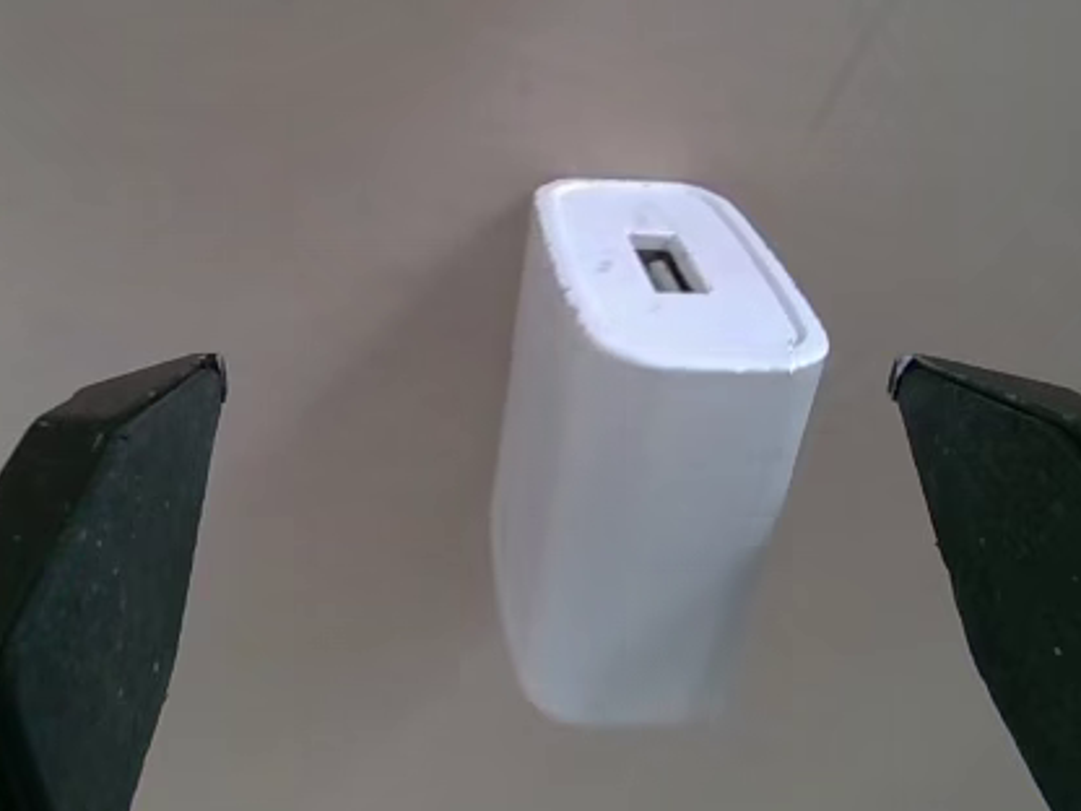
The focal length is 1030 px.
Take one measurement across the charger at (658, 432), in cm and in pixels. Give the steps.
Actual size ≈ 6.0 cm
Edge pixels: (618, 724), (692, 186)
Size in the image = √((692 − 618)² + (724 − 186)²) = 543 px
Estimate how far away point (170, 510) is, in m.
0.088
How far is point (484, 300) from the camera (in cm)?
13.2
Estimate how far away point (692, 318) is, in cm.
9.7
